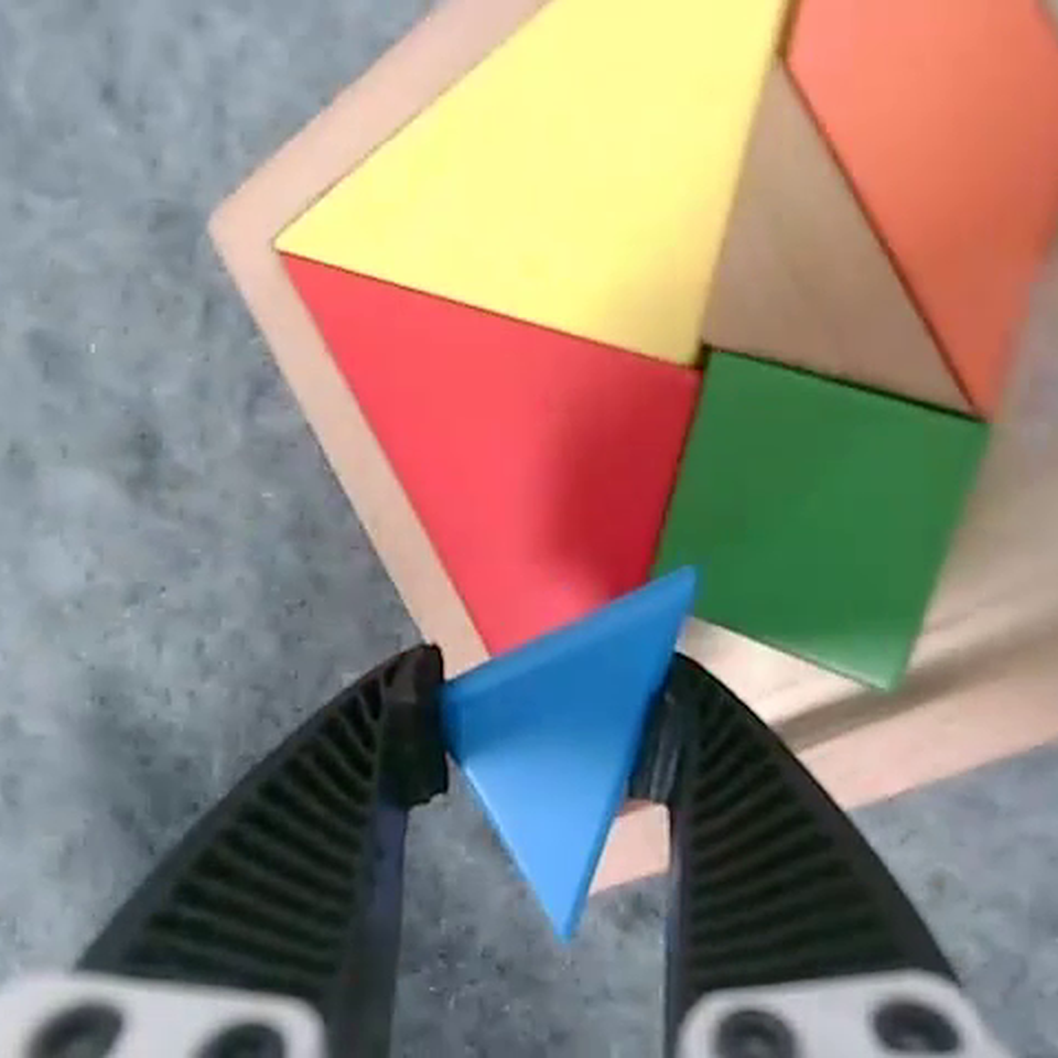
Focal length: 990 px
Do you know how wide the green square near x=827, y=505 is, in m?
0.035
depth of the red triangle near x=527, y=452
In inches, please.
5.6
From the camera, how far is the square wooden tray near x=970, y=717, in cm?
12.5
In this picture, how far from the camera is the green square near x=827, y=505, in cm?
12.6
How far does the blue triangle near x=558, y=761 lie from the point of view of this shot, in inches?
4.6
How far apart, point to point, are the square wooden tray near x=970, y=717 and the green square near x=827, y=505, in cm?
3.2
